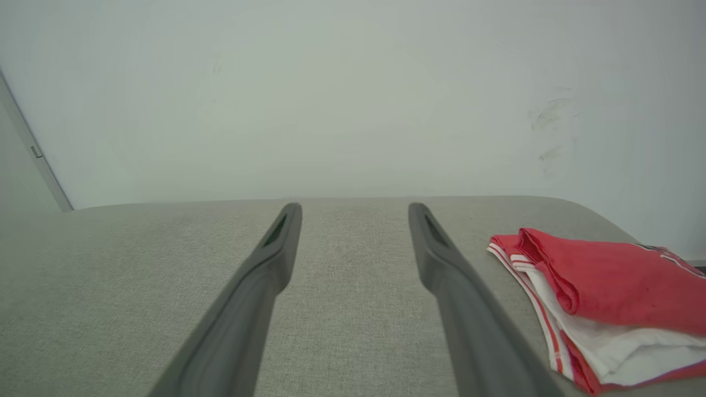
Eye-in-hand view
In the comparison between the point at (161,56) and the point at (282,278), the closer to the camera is the point at (282,278).
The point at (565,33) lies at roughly 51.1 cm from the camera.
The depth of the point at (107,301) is 29.2 cm.
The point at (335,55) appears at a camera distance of 58.5 cm.
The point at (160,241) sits 39.9 cm from the camera.
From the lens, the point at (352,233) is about 38.3 cm away.
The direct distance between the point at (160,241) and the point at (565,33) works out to 81.5 cm.
